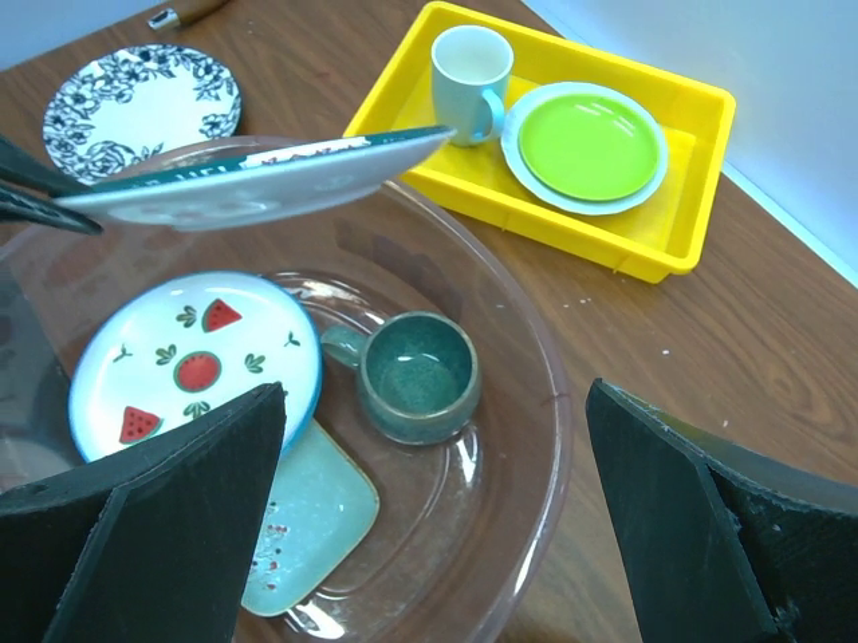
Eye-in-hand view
- State whether the dark teal mug located at <416, 367> appears to the left or right of the gripper in the photo.
A: left B: right
- A
- Determine whether the yellow tray located at <477, 193> must be displaced right or left in the image frame to align with the gripper.
A: right B: left
- B
- On the screen, to get to the yellow tray located at <477, 193>, which vertical direction does the dark teal mug located at <416, 367> need to take?
A: down B: up
- B
